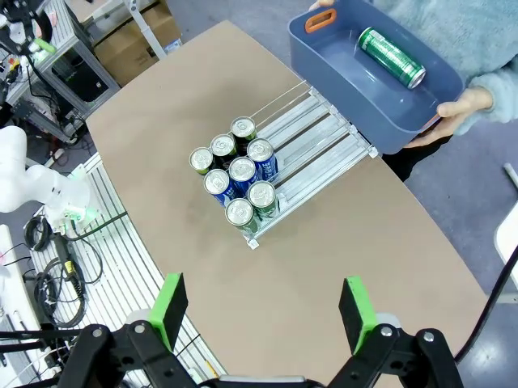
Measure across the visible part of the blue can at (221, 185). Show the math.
Physical span ≈ 4.5 cm
Edge pixels: (212, 195), (229, 178)
Apparent span = √((229 - 212)² + (195 - 178)²) = 24 px
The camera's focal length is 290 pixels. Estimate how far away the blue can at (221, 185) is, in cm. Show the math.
Depth = focal length · physical span / apparent span = 290 · 4.5 / 24 = 54.4 cm
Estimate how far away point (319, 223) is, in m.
0.65
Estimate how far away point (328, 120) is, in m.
0.71
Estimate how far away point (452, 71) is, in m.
0.43
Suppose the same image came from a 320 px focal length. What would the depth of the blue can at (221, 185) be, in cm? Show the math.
Depth = focal length · physical span / apparent span = 320 · 4.5 / 24 = 60.0 cm
